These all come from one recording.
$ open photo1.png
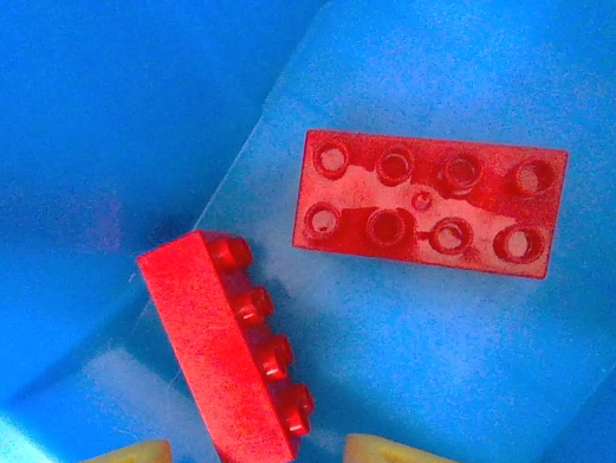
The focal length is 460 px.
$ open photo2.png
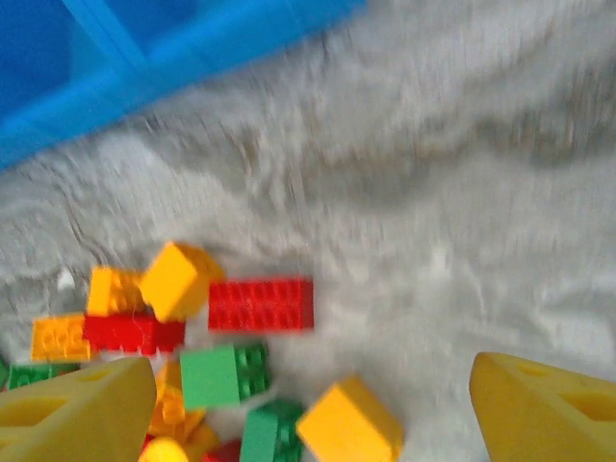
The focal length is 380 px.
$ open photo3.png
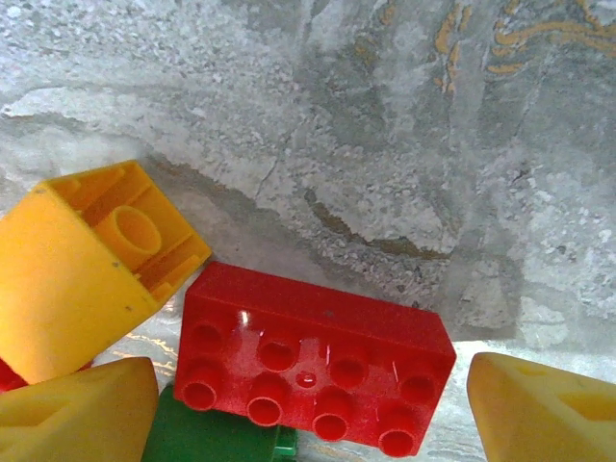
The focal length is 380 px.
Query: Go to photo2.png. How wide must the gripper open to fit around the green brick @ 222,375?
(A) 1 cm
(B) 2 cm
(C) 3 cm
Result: (C)
